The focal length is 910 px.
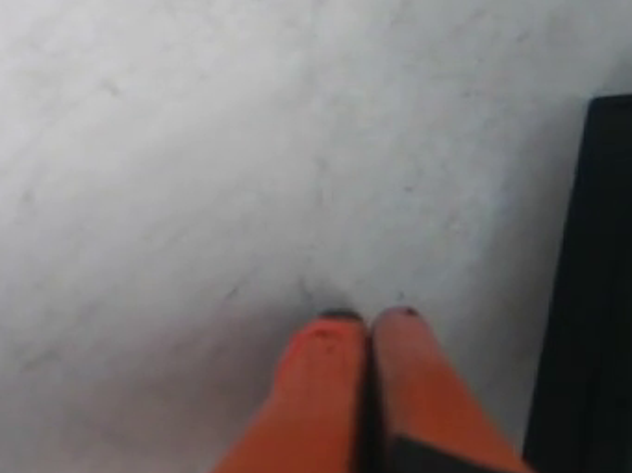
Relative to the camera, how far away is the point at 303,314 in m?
0.129

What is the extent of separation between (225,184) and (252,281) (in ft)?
0.045

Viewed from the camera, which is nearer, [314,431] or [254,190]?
[314,431]

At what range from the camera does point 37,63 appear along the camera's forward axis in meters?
0.116

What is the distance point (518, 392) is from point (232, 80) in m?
0.063

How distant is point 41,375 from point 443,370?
0.171ft

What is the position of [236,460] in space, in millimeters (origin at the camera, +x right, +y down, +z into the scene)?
(-7, 19, 84)

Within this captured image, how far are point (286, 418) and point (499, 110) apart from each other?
65mm

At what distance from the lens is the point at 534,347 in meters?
0.139

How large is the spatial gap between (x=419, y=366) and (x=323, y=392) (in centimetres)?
1.2

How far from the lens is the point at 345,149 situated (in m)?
0.129

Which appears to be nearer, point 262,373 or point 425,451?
point 425,451

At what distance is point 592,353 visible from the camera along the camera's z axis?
12.6 cm

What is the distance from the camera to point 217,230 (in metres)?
0.124

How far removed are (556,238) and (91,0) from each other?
0.076 m

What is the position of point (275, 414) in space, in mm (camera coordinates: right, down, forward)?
(-4, 17, 91)

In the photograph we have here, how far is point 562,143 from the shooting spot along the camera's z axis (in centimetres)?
13.9

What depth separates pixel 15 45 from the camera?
11.5 centimetres

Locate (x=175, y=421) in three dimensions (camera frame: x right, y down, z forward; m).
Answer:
(-0.018, 0.024, 0.124)

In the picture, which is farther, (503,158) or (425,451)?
(503,158)

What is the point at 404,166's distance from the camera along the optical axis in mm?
132
